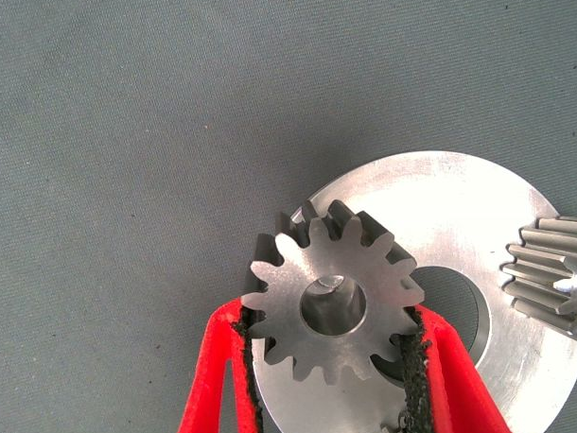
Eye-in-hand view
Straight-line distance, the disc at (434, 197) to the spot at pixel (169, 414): 127 mm.
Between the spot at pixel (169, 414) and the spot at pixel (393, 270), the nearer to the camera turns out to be the spot at pixel (393, 270).
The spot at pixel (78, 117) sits 127 mm from the camera.
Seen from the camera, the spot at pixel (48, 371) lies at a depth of 131 mm.
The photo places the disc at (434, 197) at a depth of 132 mm.
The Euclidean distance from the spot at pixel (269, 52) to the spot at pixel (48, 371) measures 140 mm.
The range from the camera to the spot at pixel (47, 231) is 128 mm.
